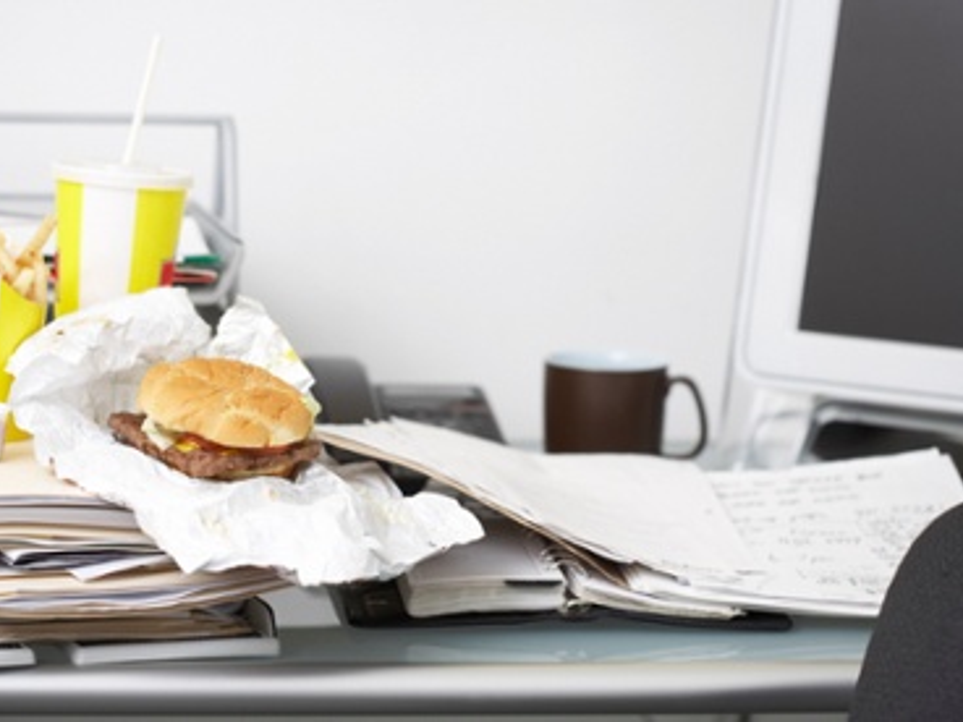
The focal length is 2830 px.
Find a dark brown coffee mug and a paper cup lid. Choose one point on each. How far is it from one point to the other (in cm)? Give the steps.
Dark brown coffee mug: at (611, 404), depth ≈ 205.0 cm
Paper cup lid: at (124, 176), depth ≈ 175.9 cm
Difference across the image ≈ 35.4 cm
Depth difference = 205.0 − 175.9 = 29.1 cm
Straight-line distance = √(difference across the image² + depth difference²) = √(35.4² + 29.1²) = 45.8 cm
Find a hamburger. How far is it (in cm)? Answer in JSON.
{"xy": [218, 419], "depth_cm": 162.2}
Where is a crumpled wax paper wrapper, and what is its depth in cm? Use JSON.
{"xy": [192, 508], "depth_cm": 156.9}
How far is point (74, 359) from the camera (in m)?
1.665
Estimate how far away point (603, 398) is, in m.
2.049
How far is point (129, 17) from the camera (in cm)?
244.2
